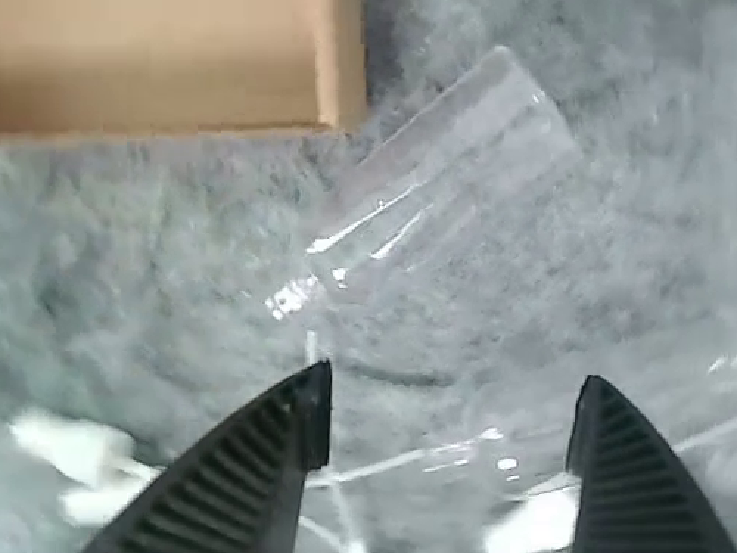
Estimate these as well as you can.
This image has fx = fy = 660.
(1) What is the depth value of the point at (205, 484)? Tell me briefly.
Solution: About 0.100 meters from the camera.
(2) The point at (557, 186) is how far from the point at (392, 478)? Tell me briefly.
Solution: That's roughly 0.131 meters.
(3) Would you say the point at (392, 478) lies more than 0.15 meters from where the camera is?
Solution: Yes
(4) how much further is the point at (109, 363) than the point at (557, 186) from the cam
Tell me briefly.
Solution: Roughly 0.043 meters.
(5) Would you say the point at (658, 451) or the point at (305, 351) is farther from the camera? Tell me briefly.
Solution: The point at (305, 351) lies farther out.
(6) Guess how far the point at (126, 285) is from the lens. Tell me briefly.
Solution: Somewhere near 0.263 meters.
